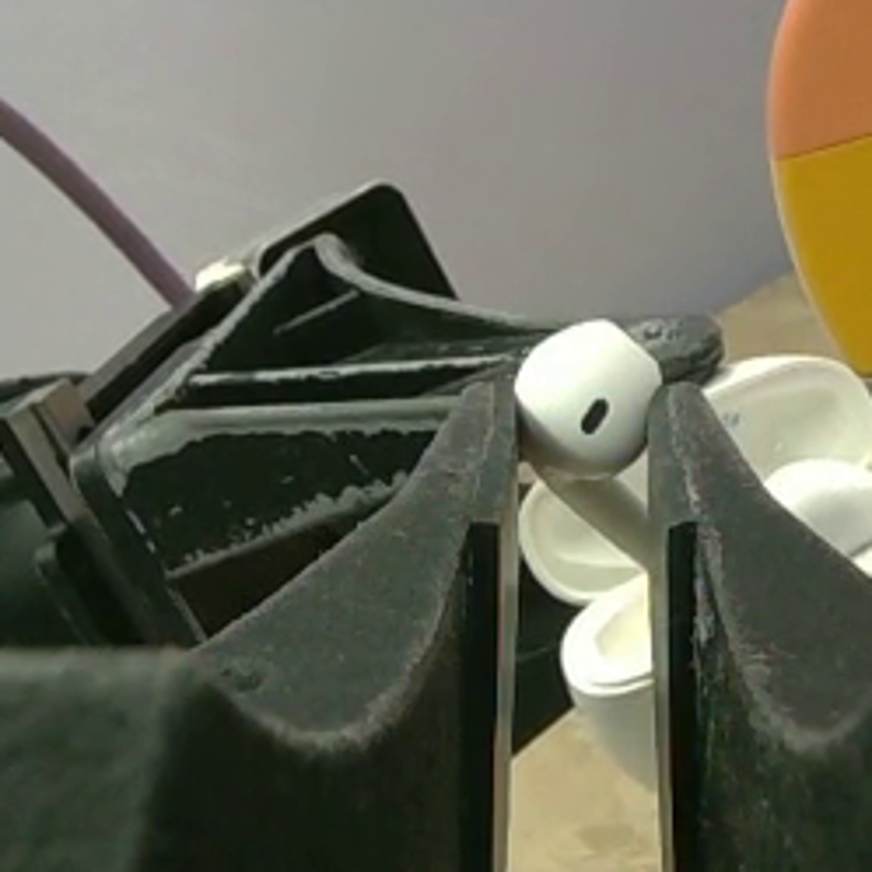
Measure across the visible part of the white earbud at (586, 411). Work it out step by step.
Actual span ~ 2.2 cm
Edges: (582, 517), (590, 325)
Span in the image = sqrt((590 - 582)**2 + (517 - 325)**2) = 192 px
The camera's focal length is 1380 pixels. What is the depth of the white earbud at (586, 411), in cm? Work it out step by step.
Depth = focal length * actual span / span in the image = 1380 * 2.2 / 192 = 15.8 cm
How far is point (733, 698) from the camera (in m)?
0.07
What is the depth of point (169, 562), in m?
0.18
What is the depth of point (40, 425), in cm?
18.8
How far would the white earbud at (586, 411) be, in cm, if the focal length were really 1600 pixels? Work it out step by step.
Depth = focal length * actual span / span in the image = 1600 * 2.2 / 192 = 18.3 cm
